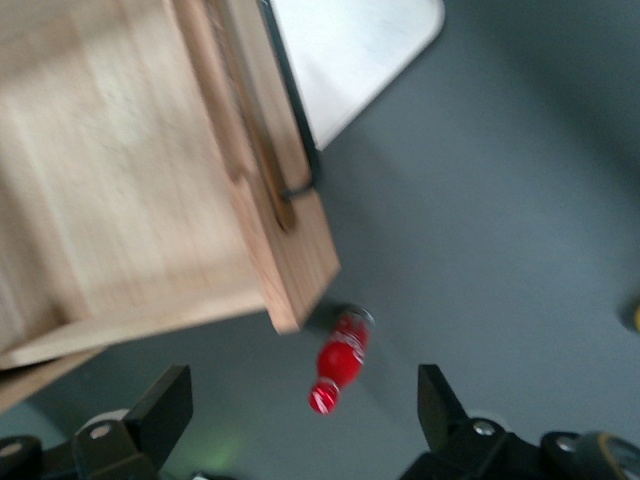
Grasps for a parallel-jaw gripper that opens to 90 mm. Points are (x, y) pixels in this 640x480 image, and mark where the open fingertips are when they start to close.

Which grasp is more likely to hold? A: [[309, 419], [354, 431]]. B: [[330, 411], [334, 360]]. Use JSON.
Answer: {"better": "B", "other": "misses"}

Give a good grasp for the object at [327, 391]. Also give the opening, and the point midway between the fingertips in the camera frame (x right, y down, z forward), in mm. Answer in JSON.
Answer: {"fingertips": [[306, 375], [349, 394]], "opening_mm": 49, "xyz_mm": [4, 153, 407]}

